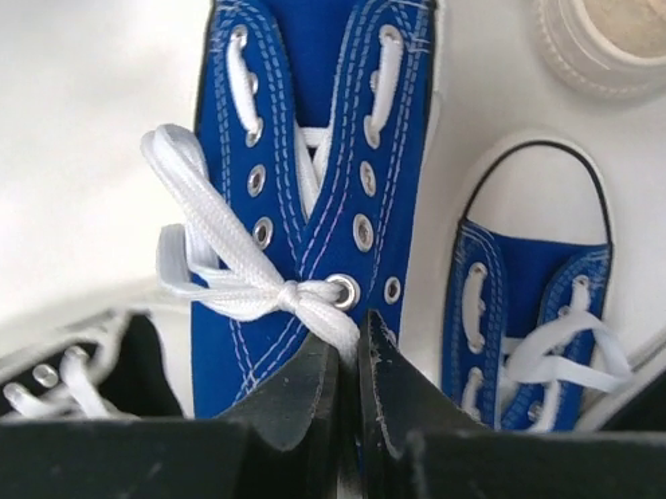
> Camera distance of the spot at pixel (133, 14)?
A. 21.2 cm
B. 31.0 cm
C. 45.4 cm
B.
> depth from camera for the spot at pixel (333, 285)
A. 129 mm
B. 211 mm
A.
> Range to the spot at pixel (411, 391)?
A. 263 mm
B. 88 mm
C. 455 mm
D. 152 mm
B.
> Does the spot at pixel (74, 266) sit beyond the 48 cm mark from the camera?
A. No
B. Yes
A.
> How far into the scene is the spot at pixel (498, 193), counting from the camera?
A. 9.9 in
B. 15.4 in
A.
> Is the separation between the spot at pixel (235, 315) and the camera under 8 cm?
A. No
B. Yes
A.
